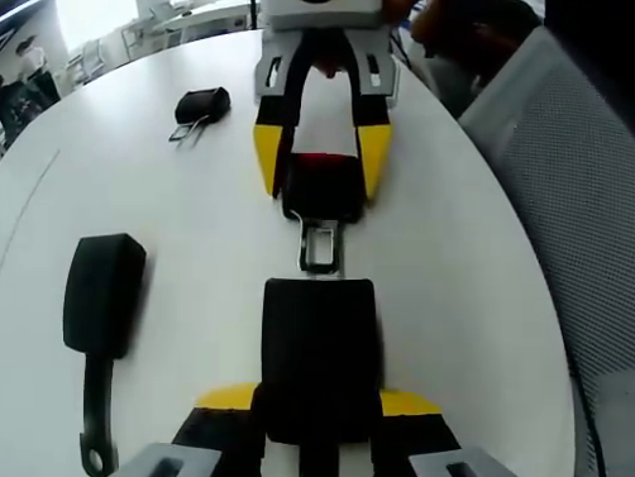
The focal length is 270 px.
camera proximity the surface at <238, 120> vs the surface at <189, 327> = The surface at <189, 327>
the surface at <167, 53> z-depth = 44.9 centimetres
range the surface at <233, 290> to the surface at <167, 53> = 64.1 centimetres
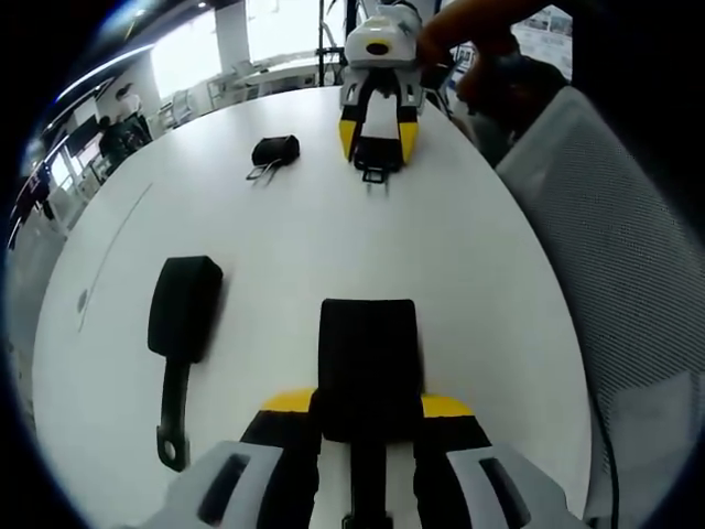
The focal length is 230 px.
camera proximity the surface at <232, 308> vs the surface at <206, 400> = The surface at <206, 400>
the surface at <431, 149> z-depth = 26.6 centimetres
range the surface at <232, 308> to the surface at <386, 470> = 14.5 centimetres
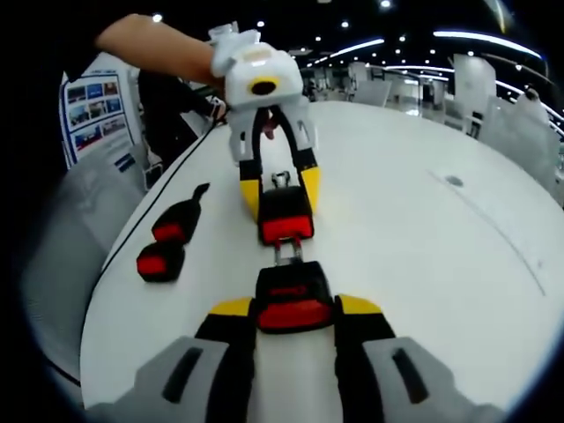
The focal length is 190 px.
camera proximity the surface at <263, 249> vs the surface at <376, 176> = The surface at <263, 249>
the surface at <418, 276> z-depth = 12.3 centimetres
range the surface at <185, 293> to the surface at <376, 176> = 28.9 centimetres
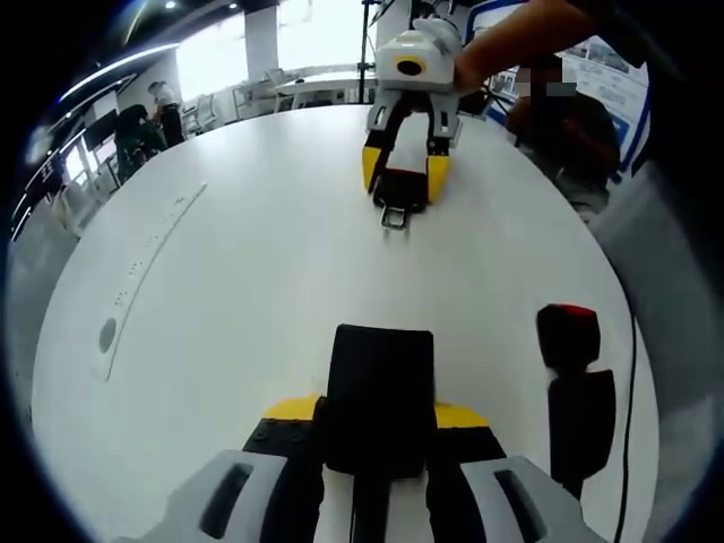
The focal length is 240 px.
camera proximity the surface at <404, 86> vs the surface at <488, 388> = The surface at <488, 388>
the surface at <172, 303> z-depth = 15.7 centimetres
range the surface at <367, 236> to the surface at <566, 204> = 33.1 centimetres
